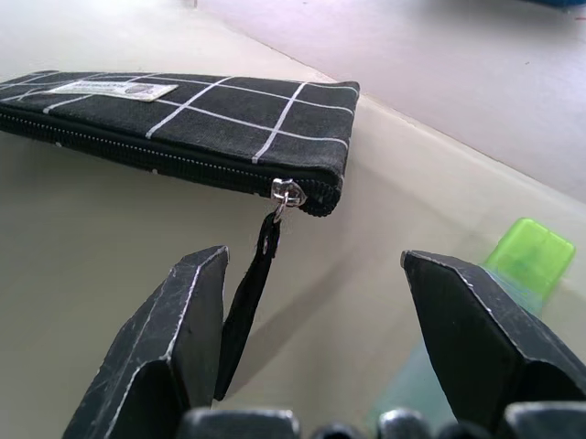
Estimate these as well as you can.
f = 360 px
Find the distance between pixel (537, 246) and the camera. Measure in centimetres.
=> 15.3
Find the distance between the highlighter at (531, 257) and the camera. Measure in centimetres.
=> 14.9
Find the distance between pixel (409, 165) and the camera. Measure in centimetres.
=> 20.8
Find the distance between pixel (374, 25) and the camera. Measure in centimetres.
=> 31.2
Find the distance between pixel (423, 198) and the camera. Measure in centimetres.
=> 19.0
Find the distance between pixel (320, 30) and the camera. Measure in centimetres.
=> 30.3
